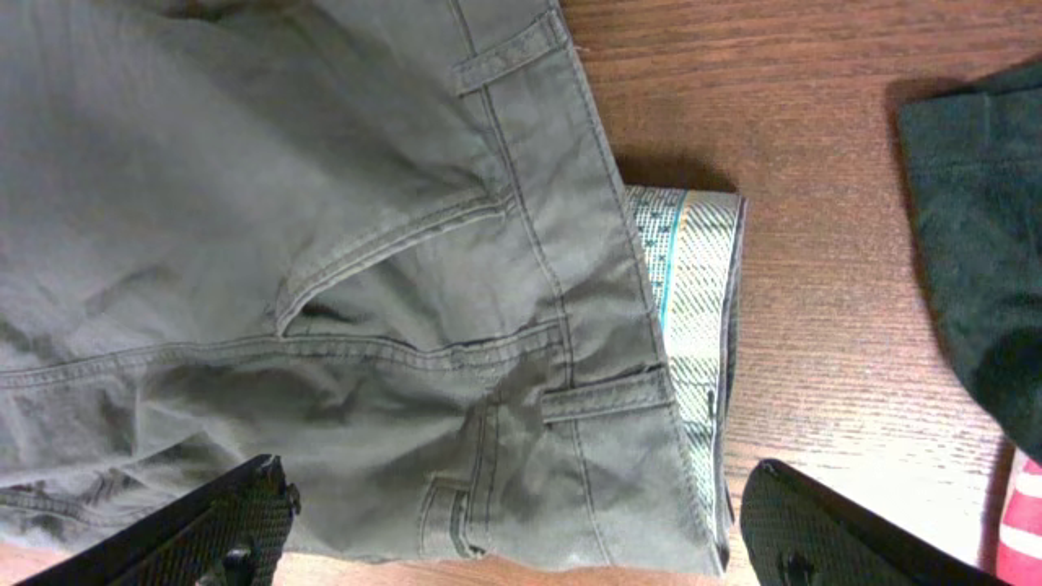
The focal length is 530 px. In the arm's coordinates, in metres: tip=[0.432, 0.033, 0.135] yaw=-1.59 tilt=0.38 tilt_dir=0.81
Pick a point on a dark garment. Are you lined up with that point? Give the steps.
Dark garment: pixel (971, 131)
Spot straight below the gripper: (596, 344)
Error right in the picture ≈ 0.117 m
Error up in the picture ≈ 0.074 m
Picture right, in the arm's axes = (cos(yaw), sin(yaw)) = (cos(-1.59), sin(-1.59)) = (-0.019, -1.000)
Picture up, in the arm's axes = (-sin(yaw), cos(yaw)) = (1.000, -0.019)
Move = error right * picture right + error up * picture up = 0.117 * (-0.019, -1.000) + 0.074 * (1.000, -0.019) = (0.072, -0.118) m
Target = tip + move = (0.432, 0.033) + (0.072, -0.118) = (0.504, -0.085) m
Distance to move = sqrt(0.072^2 + (-0.118)^2) = 0.138 m
Lined up (within 0.02 m)? 0.138 >= 0.02, so no
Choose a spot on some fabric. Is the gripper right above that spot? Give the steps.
Fabric: pixel (323, 274)
Spot straight below the gripper: (596, 344)
Error right in the picture ≈ -0.113 m
Error up in the picture ≈ 0.019 m
Picture right, in the arm's axes = (cos(yaw), sin(yaw)) = (cos(-1.59), sin(-1.59)) = (-0.019, -1.000)
Picture up, in the arm's axes = (-sin(yaw), cos(yaw)) = (1.000, -0.019)
Move = error right * picture right + error up * picture up = -0.113 * (-0.019, -1.000) + 0.019 * (1.000, -0.019) = (0.021, 0.113) m
Target = tip + move = (0.432, 0.033) + (0.021, 0.113) = (0.453, 0.146) m
Distance to move = sqrt(0.021^2 + 0.113^2) = 0.115 m
Lined up (within 0.02 m)? 0.115 >= 0.02, so no
